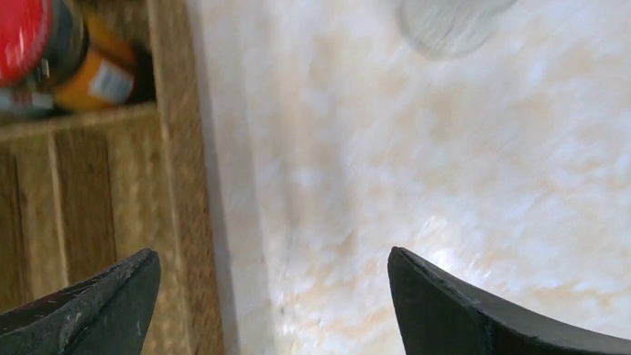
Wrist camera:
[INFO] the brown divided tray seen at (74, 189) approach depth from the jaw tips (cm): 10.5
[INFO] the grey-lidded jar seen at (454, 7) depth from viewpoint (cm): 21.5
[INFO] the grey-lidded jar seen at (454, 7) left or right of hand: right
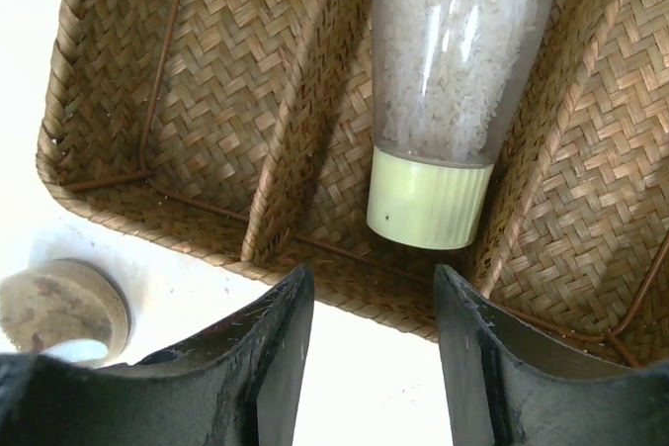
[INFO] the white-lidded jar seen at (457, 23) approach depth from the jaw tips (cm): 5.6
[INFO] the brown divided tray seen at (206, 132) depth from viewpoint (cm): 20.6
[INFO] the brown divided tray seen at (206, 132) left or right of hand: left
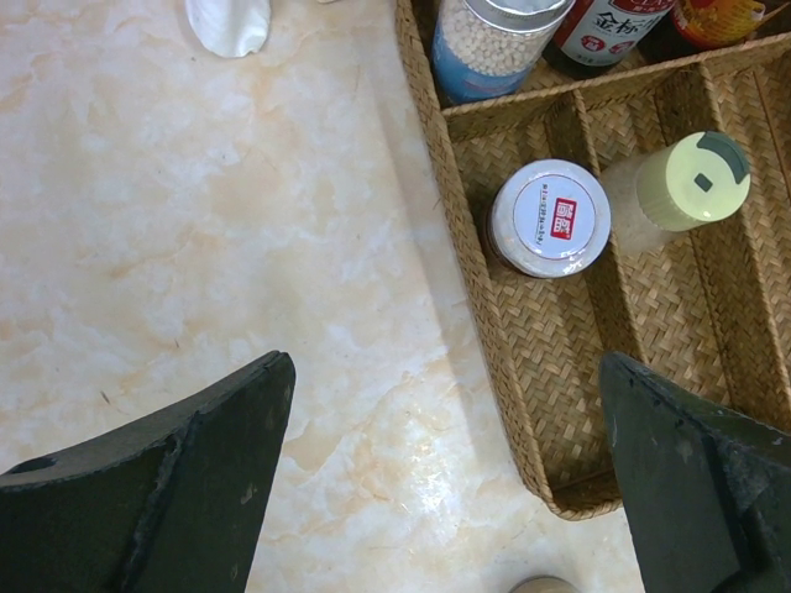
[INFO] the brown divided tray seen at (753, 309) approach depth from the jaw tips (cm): 13.2
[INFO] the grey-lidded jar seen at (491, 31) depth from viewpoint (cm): 23.8
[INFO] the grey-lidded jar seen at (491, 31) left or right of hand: right
